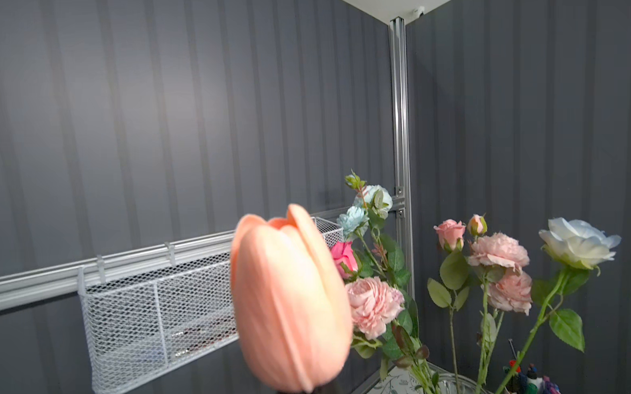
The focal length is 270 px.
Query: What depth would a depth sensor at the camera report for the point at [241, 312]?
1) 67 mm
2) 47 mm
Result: 1
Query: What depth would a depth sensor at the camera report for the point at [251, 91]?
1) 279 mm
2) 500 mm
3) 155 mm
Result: 2
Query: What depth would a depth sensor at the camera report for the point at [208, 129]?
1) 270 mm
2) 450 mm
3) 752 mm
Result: 2
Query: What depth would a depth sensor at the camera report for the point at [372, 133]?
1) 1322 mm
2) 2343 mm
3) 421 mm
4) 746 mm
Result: 4
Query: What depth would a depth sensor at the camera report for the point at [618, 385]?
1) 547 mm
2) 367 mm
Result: 1
